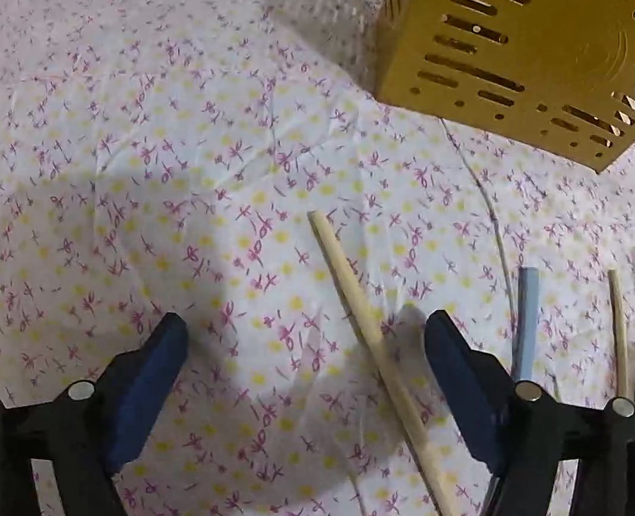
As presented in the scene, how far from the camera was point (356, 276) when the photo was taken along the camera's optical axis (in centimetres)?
12.9

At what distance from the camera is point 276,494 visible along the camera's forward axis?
103 mm

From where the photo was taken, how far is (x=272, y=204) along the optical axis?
13.3cm

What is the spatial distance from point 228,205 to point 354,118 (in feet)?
0.22

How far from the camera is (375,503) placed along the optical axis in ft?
0.34

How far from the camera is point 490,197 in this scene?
148 mm

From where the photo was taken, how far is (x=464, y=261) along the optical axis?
137 millimetres

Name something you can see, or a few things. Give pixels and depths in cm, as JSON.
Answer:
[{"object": "tablecloth", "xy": [68, 141], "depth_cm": 12.9}]

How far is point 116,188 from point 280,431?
108 mm

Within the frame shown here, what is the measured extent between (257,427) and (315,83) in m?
0.14

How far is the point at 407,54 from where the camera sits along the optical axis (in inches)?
5.17

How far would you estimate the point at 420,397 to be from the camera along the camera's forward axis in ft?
0.39

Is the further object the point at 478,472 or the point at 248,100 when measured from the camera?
the point at 248,100

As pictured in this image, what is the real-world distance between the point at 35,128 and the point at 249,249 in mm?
123

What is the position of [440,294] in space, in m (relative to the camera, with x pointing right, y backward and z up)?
(0.046, -0.131, -0.014)

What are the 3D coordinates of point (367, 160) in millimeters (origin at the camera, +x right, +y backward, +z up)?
(20, -144, 39)

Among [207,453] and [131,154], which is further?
[131,154]
